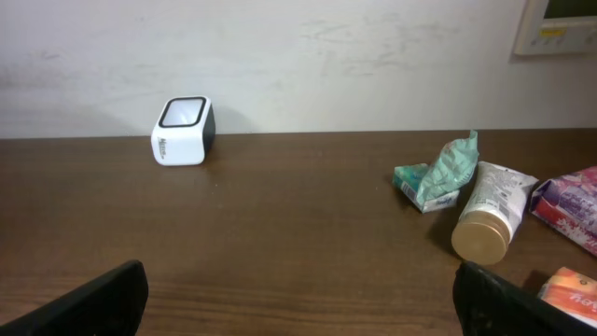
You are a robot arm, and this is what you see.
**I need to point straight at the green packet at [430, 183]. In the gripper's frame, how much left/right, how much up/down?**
Right 15.9 cm, down 9.6 cm.

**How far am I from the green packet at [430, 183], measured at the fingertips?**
About 31.1 cm.

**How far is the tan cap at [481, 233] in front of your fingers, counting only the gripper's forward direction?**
About 16.9 cm.

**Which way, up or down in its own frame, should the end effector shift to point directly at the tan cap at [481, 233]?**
Down.

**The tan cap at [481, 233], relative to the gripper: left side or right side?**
Right.

